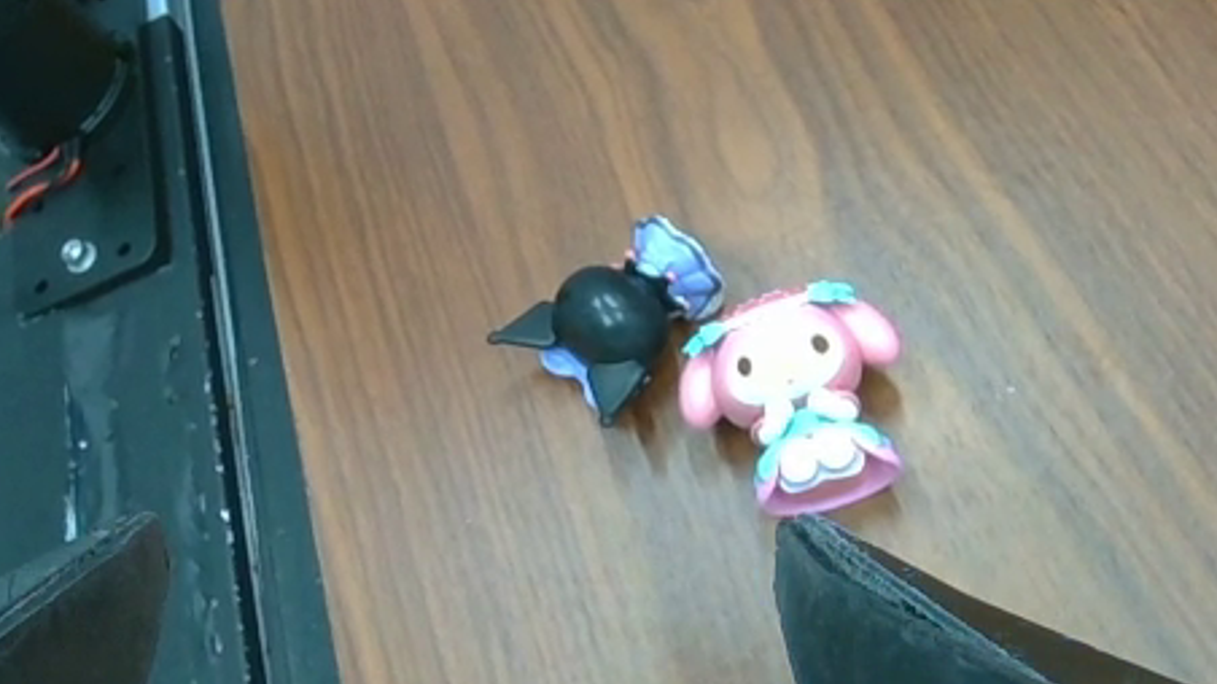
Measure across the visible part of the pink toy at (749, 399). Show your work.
Actual span ≈ 4.6 cm
Endpoints: (679, 399), (857, 399)
Span in pixels = 857 - 679 = 178 px
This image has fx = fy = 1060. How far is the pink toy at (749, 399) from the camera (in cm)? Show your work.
Depth = focal length · actual span / span in pixels = 1060 · 4.6 / 178 = 27.4 cm
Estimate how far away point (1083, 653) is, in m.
0.09
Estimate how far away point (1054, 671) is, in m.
0.09
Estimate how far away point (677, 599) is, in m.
0.30
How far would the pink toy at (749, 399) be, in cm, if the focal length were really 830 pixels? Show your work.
Depth = focal length · actual span / span in pixels = 830 · 4.6 / 178 = 21.4 cm
